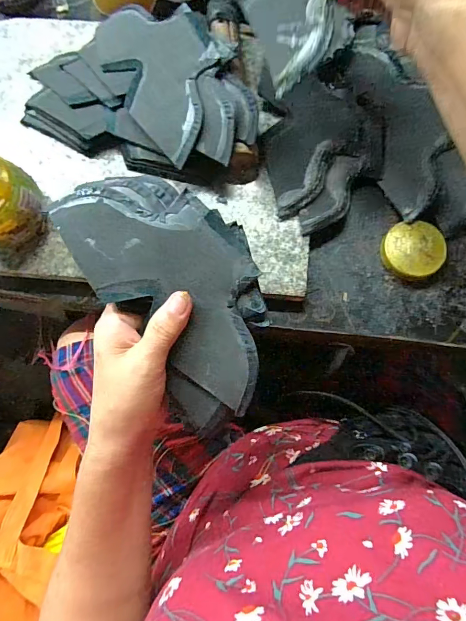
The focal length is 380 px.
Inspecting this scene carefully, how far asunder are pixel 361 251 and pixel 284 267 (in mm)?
80

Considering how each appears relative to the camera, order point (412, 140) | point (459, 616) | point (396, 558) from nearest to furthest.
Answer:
point (459, 616) < point (396, 558) < point (412, 140)

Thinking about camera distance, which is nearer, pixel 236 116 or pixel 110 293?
pixel 110 293

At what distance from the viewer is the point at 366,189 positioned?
0.368m

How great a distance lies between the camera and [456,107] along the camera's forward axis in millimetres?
266

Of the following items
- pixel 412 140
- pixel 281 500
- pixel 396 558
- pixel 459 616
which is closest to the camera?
pixel 459 616

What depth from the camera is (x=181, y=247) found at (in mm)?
259

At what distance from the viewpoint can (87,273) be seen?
10.12 inches

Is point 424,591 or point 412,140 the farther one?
point 412,140

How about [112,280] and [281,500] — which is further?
[281,500]

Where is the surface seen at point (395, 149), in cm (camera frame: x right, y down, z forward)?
(16.0, -15.8, 37.7)

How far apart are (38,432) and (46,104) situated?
1.361 ft

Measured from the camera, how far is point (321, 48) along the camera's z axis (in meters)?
0.266

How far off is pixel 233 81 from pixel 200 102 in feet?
0.149

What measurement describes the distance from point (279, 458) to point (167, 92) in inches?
14.03

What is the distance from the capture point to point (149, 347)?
0.252m

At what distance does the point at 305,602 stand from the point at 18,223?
0.342 meters

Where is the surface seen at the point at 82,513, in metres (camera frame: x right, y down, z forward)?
(-0.107, 0.144, 0.273)

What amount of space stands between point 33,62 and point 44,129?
0.087 metres

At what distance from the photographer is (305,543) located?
260 mm

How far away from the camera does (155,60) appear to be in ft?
1.123

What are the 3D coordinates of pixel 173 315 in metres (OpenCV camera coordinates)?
(-0.039, 0.003, 0.252)

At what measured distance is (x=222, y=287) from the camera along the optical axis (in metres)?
0.262
